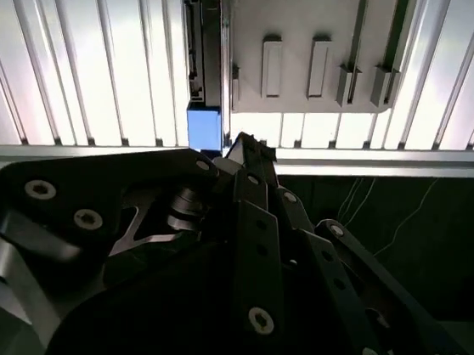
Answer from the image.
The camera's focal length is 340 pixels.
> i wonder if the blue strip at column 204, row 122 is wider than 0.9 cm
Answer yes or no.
Yes.
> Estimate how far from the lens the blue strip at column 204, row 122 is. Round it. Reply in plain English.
From the lens, the blue strip at column 204, row 122 is about 20 cm away.
